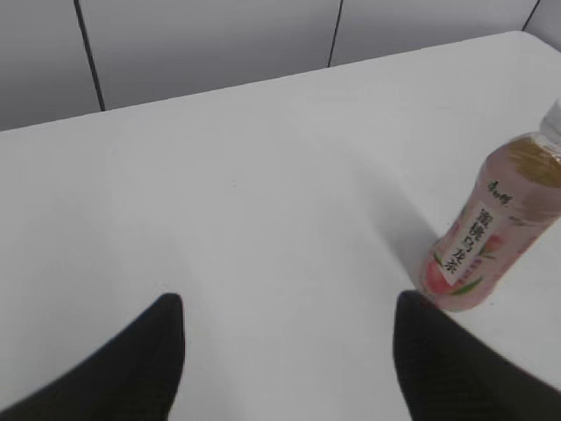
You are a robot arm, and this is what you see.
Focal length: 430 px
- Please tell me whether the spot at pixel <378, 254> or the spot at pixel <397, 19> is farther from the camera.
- the spot at pixel <397, 19>
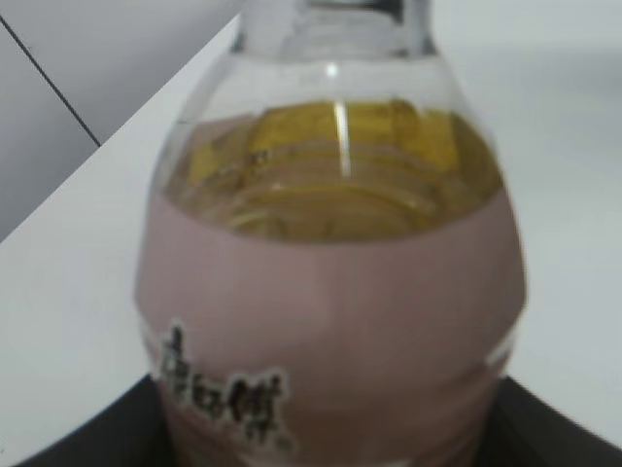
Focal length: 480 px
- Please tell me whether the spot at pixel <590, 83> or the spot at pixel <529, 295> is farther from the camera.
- the spot at pixel <590, 83>
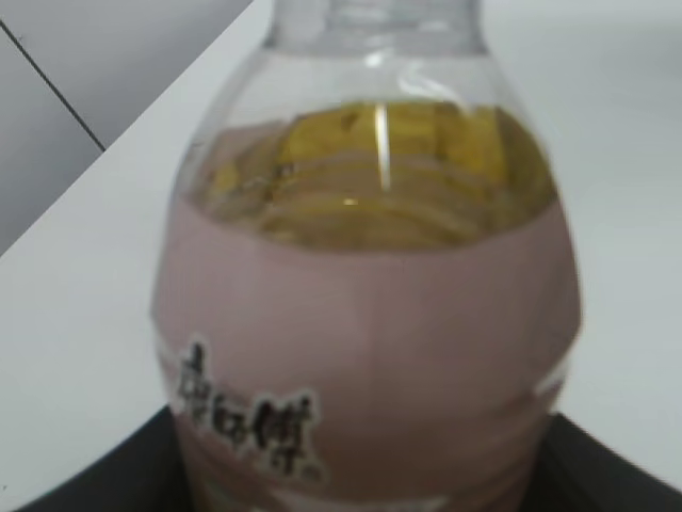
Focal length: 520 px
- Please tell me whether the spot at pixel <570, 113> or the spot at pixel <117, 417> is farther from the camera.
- the spot at pixel <570, 113>
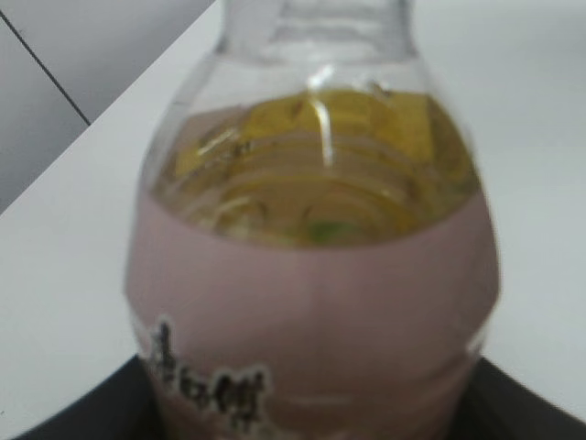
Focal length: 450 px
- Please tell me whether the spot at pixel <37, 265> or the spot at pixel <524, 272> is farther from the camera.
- the spot at pixel <37, 265>
